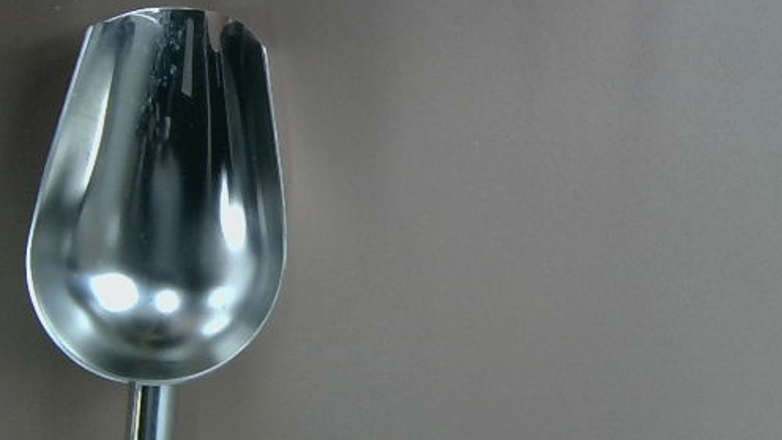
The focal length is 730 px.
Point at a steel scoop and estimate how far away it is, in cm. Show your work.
Location: (158, 242)
Edge pixels: (29, 246), (273, 303)
Size in pixels = sqrt((273 - 29)^2 + (303 - 246)^2) = 251 px
Real size: about 9.6 cm
Distance from the camera = focal length * real size / size in pixels = 730 * 9.6 / 251 = 27.9 cm
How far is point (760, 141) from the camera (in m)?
0.34
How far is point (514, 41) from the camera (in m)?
0.32
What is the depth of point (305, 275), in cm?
33.2
